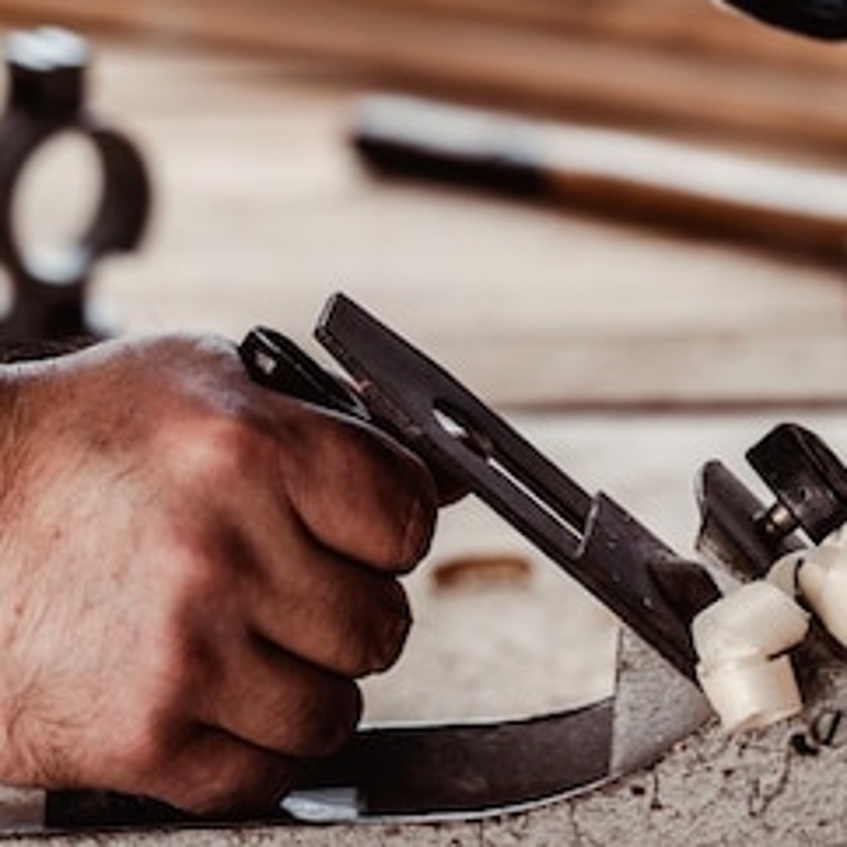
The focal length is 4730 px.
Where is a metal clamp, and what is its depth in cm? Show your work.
Position in the image: (1, 176)
Endpoints: (50, 29), (50, 351)
Size in the image = 351 - 29 = 322 px
True size: about 10.2 cm
Depth = focal length * true size / size in the image = 4730 * 10.2 / 322 = 149.8 cm
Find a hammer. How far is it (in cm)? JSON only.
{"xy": [729, 201], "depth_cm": 171.7}
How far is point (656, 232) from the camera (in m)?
1.738
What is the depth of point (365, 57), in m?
1.981
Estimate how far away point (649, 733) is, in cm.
97.5
